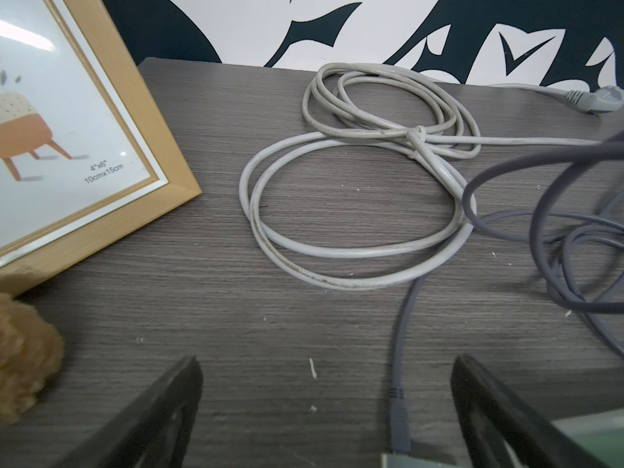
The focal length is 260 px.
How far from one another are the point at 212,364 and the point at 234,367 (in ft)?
0.038

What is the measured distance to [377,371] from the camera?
14.5cm

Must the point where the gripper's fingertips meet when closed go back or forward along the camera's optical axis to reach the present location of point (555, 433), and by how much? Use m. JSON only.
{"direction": "back", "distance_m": 0.037}

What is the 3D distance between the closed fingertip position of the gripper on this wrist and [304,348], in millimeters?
54

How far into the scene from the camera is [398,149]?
9.88 inches

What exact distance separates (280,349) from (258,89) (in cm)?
28.9

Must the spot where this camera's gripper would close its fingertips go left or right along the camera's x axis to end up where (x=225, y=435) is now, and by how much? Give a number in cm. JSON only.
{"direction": "left", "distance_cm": 4.4}

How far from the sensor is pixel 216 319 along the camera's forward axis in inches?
6.05

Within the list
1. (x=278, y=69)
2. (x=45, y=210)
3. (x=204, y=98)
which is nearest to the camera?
(x=45, y=210)

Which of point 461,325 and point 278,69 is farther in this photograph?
point 278,69

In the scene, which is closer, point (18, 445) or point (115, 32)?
point (18, 445)

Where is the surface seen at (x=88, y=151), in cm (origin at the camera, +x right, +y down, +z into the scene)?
(-13.2, -4.6, 15.8)

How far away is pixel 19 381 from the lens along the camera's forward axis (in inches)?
4.72

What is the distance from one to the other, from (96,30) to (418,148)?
232 millimetres

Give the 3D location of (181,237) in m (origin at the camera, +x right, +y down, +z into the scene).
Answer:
(-0.090, 0.002, 0.184)

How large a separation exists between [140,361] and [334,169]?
0.614 feet

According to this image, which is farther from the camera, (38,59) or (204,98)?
(204,98)

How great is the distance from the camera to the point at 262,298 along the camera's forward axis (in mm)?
163

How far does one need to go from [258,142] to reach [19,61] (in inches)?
6.04

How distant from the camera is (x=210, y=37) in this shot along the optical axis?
35.6 cm

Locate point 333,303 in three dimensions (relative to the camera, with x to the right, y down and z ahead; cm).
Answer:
(1.4, 4.0, 16.5)

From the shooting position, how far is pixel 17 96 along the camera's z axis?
0.446 feet

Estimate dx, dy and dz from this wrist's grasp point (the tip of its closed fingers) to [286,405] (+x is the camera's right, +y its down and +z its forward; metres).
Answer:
(-0.016, 0.033, 0.037)

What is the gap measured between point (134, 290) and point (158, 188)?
6.5 centimetres

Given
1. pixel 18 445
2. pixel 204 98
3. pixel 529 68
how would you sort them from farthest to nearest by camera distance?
pixel 529 68
pixel 204 98
pixel 18 445

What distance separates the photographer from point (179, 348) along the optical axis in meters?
0.143

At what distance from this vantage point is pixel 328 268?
0.177 metres
